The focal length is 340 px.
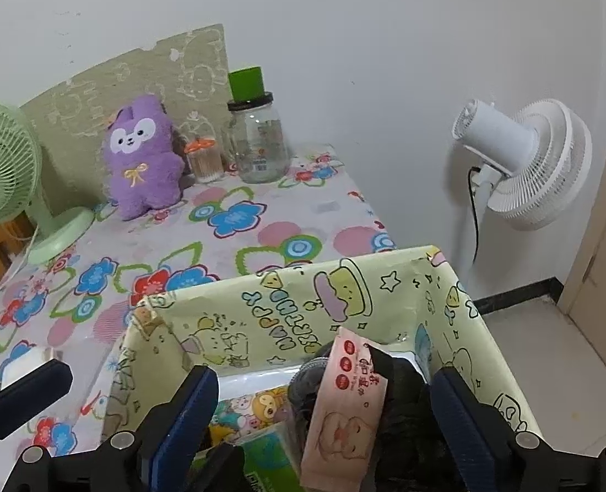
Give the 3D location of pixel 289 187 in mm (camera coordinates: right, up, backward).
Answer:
(-21, 91, -524)

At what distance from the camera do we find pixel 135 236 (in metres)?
0.488

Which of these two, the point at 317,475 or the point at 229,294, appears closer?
the point at 317,475

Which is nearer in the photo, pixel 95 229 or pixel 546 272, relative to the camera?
pixel 95 229

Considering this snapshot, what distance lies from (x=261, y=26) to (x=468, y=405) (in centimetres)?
65.4

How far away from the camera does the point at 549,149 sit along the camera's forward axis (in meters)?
0.475

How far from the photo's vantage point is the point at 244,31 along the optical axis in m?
0.533

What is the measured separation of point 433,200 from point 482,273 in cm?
37.2

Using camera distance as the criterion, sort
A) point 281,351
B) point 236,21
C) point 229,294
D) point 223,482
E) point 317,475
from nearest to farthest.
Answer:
point 223,482, point 317,475, point 229,294, point 281,351, point 236,21

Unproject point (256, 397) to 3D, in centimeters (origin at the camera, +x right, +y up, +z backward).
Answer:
(-3.1, -9.8, -20.4)

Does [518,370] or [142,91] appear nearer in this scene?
[142,91]

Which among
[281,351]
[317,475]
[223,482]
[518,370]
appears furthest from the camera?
[518,370]

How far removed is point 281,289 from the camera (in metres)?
0.205

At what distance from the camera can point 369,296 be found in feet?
0.696

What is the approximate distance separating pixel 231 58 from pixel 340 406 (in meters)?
0.610

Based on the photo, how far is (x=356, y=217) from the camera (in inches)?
16.85

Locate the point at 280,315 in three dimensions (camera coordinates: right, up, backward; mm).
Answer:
(-14, -44, -214)

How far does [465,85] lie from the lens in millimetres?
635

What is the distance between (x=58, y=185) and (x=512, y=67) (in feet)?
3.509

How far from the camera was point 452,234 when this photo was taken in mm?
868

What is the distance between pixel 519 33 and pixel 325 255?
0.725m

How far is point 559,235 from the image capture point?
933mm

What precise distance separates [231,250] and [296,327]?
0.213 meters
